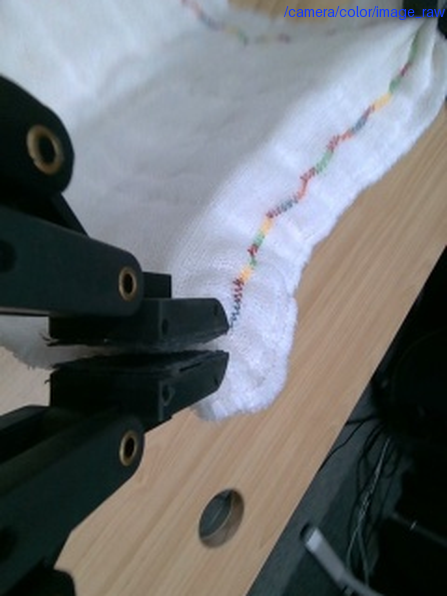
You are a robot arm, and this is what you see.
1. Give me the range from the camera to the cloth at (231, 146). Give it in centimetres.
17.9
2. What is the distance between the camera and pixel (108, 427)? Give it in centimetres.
6.3
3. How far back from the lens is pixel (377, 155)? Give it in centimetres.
20.4
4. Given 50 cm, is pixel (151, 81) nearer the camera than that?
yes
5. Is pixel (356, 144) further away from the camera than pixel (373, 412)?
no
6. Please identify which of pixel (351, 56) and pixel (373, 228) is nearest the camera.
pixel (351, 56)
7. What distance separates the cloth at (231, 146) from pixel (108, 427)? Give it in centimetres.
14.6
